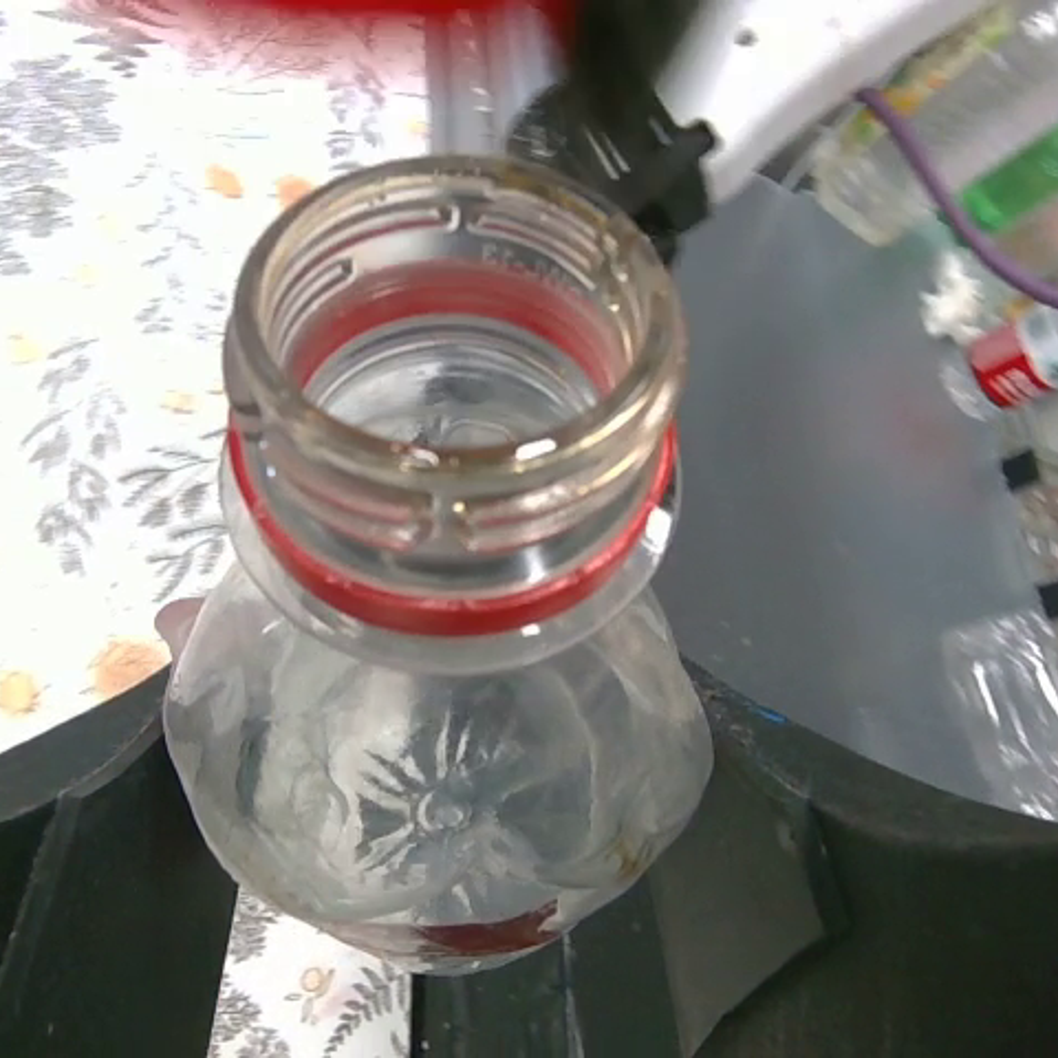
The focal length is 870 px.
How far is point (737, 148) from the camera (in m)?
0.340
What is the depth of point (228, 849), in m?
0.096
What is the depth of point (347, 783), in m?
0.086
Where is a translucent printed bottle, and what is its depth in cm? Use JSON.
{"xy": [437, 732], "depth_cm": 8.3}
